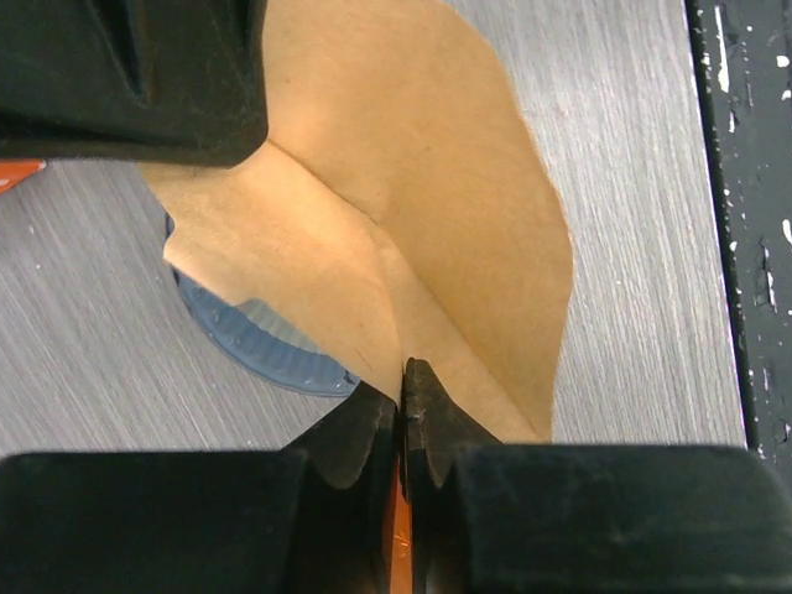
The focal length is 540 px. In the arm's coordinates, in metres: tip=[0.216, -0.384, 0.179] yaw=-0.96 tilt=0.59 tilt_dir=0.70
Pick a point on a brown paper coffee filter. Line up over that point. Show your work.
Brown paper coffee filter: pixel (400, 296)
Going straight down, the gripper lands at: (421, 253)
Offset right in the picture ≈ 0.001 m
Offset up in the picture ≈ 0.020 m, after correcting for the viewing angle (in raw pixels, the point is below the landing spot)
Picture right, in the arm's axes = (cos(yaw), sin(yaw)) = (cos(-0.96), sin(-0.96)) = (0.574, -0.819)
Picture up, in the arm's axes = (-sin(yaw), cos(yaw)) = (0.819, 0.574)
Move = offset right × picture right + offset up × picture up = 0.001 × (0.574, -0.819) + 0.020 × (0.819, 0.574) = (0.017, 0.011) m
New position = tip + move = (0.216, -0.384) + (0.017, 0.011) = (0.233, -0.373) m
Length of the move = √(0.017² + 0.011²) = 0.02025 m
Lined up to begin with (within 0.02 m)? 0.02025 ≥ 0.02, so no
